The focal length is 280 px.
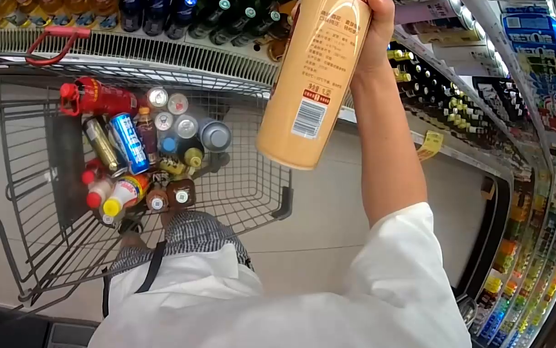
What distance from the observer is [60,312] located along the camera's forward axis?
1166mm

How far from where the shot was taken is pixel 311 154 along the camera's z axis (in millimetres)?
313

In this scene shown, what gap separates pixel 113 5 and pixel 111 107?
263mm

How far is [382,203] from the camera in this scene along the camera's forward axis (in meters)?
0.348

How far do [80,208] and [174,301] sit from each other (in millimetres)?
440

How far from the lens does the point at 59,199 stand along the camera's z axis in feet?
1.593

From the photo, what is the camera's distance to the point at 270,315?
248 mm

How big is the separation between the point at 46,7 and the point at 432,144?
5.698 feet

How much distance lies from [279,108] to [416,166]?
0.197m

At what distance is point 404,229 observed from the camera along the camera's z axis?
0.311 m

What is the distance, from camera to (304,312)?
0.247 meters

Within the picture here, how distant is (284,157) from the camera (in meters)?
0.316

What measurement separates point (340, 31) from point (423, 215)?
9.59 inches

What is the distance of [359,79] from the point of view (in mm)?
337

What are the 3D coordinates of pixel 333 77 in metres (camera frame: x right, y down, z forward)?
(0.058, -0.095, 0.266)

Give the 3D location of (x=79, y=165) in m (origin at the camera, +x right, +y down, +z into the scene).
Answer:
(-0.494, -0.022, 0.574)

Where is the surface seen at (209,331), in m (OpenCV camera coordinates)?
(-0.062, 0.157, 0.241)
